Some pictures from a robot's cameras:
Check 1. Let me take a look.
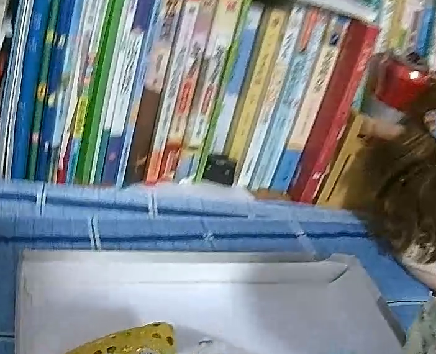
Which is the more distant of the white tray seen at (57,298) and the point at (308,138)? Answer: Between the white tray seen at (57,298) and the point at (308,138), the one lying at greater depth is the point at (308,138).
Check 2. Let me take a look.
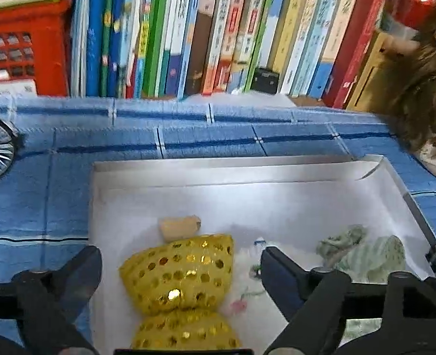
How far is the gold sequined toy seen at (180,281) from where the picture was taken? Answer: The camera is separated from the gold sequined toy seen at (180,281) by 0.210 meters.
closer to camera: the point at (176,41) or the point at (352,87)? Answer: Of the point at (176,41) and the point at (352,87), the one in front from the camera's view is the point at (176,41).
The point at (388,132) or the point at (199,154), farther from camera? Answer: Looking at the point at (388,132) and the point at (199,154), the one further back is the point at (388,132).
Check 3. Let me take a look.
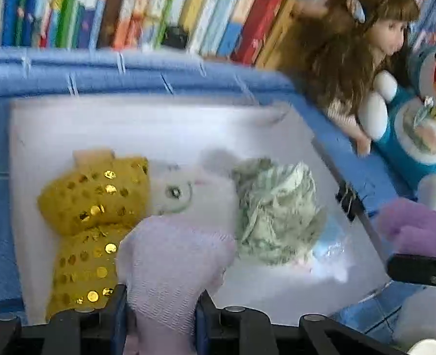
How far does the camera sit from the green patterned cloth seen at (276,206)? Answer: The image puts the green patterned cloth seen at (276,206) at a depth of 0.273 meters.
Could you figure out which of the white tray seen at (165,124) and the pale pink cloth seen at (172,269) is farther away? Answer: Between the pale pink cloth seen at (172,269) and the white tray seen at (165,124), the one that lies farther from the camera is the white tray.
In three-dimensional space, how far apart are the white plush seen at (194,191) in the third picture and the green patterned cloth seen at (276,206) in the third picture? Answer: Straight-line distance, the white plush seen at (194,191) in the third picture to the green patterned cloth seen at (276,206) in the third picture: 0.065 meters.
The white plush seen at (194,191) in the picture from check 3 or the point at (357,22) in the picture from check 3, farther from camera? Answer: As for the white plush seen at (194,191) in the picture from check 3 and the point at (357,22) in the picture from check 3, the farther away is the point at (357,22) in the picture from check 3.
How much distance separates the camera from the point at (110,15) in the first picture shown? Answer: The range from the camera to the point at (110,15) in the first picture shown is 0.380 meters.
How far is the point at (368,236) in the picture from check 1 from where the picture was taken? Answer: The distance between the lens and the point at (368,236) in the picture from check 1 is 0.535 meters.
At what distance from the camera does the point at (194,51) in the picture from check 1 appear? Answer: The distance from the camera to the point at (194,51) in the picture from check 1 is 0.446 meters.
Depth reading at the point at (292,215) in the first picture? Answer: From the lens, the point at (292,215) in the first picture is about 0.519 meters away.
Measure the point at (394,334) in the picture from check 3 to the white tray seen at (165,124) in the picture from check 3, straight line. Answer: The white tray seen at (165,124) in the picture from check 3 lies at a distance from the point at (394,334) in the picture from check 3 of about 0.299 meters.
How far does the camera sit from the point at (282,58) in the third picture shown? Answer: Measured from the camera, the point at (282,58) in the third picture shown is 0.525 meters away.
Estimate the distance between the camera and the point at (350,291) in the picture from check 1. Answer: The distance from the camera to the point at (350,291) in the picture from check 1 is 0.411 meters.
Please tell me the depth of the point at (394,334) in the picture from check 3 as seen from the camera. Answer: The point at (394,334) in the picture from check 3 sits 0.292 meters from the camera.
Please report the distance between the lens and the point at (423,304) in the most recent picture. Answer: Seen from the camera, the point at (423,304) in the most recent picture lies at a depth of 0.288 meters.
